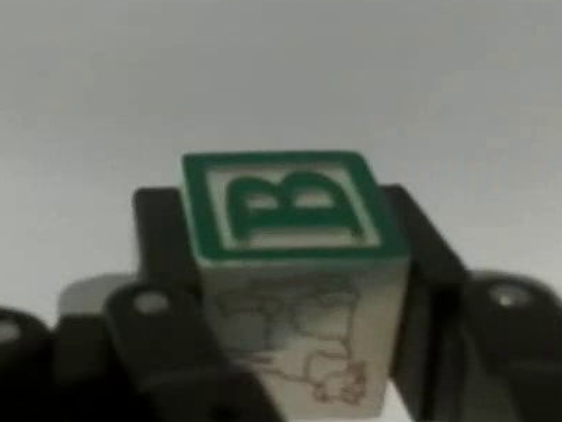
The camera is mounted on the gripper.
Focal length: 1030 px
Give me the depth of the spot at (x=32, y=128).
Answer: It's roughly 27 centimetres from the lens.
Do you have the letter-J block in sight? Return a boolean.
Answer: false
Do you have the green letter-B alphabet block in sight? Return a boolean.
Answer: true
